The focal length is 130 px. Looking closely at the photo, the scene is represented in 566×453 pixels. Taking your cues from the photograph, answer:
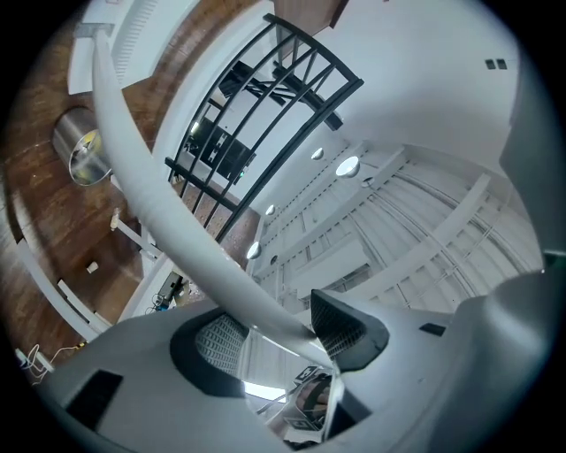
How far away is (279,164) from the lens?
0.965m

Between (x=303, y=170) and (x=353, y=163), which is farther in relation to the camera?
(x=303, y=170)

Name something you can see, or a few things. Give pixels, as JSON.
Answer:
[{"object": "white handle", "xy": [159, 212]}]

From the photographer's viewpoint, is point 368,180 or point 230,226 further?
point 368,180

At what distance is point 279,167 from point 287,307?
3.043m

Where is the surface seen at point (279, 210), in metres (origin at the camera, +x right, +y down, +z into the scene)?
(-0.149, -0.729, 6.809)

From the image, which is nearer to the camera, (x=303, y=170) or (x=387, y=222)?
(x=387, y=222)

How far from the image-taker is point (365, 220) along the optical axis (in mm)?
2485

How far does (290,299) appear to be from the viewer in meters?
2.938

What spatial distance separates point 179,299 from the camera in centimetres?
69.8

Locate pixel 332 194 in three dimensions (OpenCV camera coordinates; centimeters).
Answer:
(160.8, -94.9, 399.7)

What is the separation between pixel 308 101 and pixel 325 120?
355 mm

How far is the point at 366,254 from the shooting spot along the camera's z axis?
2.097m

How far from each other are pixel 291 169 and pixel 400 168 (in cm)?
422.8

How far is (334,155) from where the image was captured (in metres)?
5.125

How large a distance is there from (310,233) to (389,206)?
1.888 metres

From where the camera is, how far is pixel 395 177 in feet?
7.513

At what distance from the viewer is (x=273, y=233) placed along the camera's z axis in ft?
19.336
